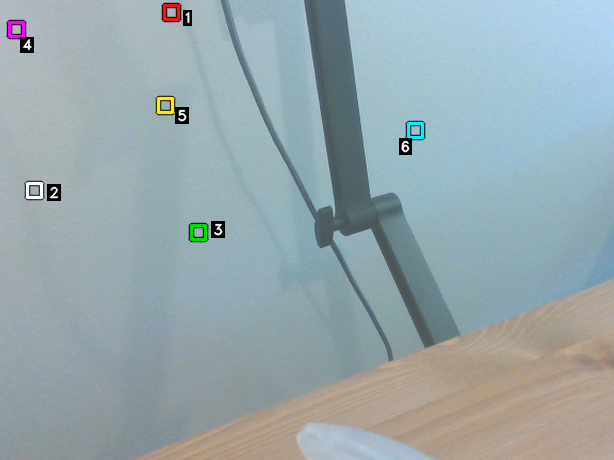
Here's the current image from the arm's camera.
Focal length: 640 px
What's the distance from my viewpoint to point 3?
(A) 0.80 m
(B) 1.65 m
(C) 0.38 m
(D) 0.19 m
C
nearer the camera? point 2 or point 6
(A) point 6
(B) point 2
B
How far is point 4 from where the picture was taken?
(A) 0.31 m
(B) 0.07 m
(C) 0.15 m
A
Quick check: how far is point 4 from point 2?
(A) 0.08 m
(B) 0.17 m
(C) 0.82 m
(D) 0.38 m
A
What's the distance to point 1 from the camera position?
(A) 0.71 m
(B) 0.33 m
B
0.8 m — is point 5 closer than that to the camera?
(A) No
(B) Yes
B
